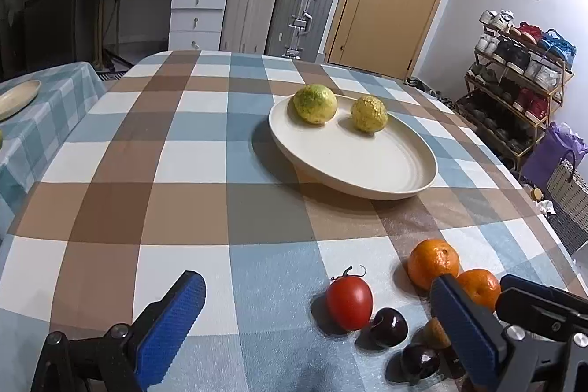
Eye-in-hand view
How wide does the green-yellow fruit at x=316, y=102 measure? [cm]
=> The real width of the green-yellow fruit at x=316, y=102 is roughly 4.8cm.
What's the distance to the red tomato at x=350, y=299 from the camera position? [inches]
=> Along the camera's viewing axis, the red tomato at x=350, y=299 is 5.9in out.
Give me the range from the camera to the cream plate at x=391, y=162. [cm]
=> The cream plate at x=391, y=162 sits 31.5cm from the camera.
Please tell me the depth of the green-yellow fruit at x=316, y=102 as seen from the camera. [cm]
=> Along the camera's viewing axis, the green-yellow fruit at x=316, y=102 is 30.1cm out.
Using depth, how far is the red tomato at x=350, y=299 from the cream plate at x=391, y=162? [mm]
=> The 3D distance between the red tomato at x=350, y=299 and the cream plate at x=391, y=162 comes to 205mm.
